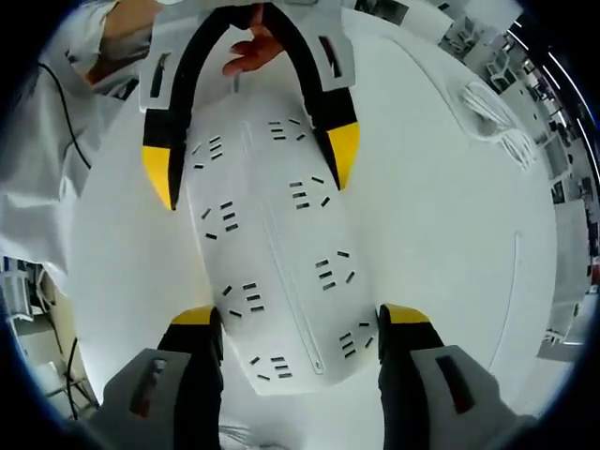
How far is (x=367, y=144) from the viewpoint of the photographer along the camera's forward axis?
5.96 inches

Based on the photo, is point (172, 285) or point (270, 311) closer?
point (270, 311)

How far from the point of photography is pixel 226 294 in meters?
0.101

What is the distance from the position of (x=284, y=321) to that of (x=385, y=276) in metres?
0.082

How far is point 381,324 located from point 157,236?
16.3 centimetres

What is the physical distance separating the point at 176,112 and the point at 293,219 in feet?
0.299

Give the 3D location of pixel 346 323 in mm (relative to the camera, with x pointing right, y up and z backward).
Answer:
(27, -57, -101)

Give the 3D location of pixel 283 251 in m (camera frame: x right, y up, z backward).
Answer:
(-0.009, -0.015, -0.105)

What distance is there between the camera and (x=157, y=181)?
0.099 m

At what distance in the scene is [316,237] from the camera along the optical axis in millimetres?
111

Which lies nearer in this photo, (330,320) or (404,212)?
(330,320)

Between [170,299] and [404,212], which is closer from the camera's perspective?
[170,299]

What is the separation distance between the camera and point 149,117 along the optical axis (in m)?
0.074

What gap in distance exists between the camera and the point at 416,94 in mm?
175

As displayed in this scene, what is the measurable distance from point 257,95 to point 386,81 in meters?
0.161

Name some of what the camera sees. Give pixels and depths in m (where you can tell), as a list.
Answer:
- strip (272, 272): 0.102 m
- bundled white cable (498, 117)

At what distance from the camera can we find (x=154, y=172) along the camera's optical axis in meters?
0.095

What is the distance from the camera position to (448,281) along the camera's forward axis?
13.9cm
